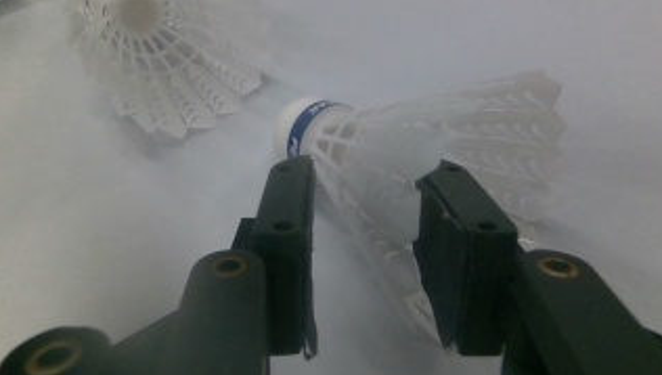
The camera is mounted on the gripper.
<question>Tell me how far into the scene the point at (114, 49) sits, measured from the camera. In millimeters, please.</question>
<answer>Maybe 169 millimeters.</answer>
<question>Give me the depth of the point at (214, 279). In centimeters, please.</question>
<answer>The camera is 6.8 centimeters from the point at (214, 279).</answer>
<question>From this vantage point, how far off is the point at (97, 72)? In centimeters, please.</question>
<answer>The point at (97, 72) sits about 16.6 centimeters away.</answer>
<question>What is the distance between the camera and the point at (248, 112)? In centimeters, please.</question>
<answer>It's 17.6 centimeters away.</answer>
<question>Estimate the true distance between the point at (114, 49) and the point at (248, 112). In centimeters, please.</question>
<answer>Approximately 5.6 centimeters.</answer>
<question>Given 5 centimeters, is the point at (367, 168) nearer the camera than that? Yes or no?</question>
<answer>No</answer>
